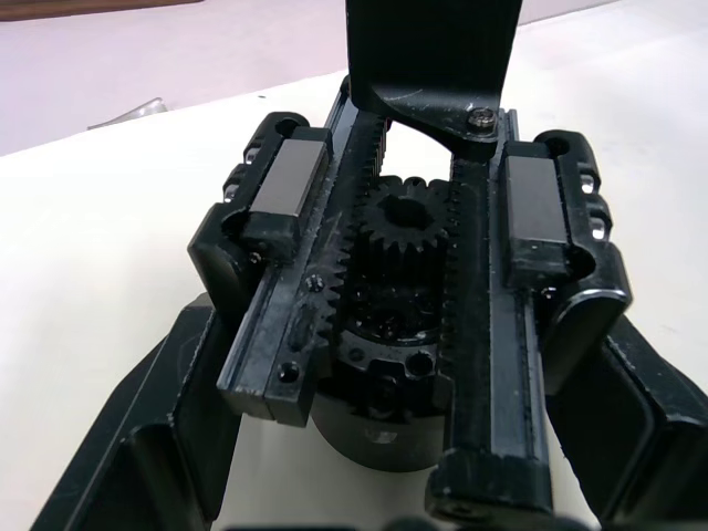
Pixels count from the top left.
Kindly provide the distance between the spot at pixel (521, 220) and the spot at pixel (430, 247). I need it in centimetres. 1.4 centimetres
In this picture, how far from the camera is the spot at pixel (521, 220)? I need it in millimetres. 64 millimetres
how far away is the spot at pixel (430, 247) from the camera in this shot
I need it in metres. 0.070 metres
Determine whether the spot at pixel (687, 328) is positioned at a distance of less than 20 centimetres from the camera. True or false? true
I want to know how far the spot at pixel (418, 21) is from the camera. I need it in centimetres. 6.5 centimetres
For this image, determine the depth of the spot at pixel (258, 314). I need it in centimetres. 6.1 centimetres
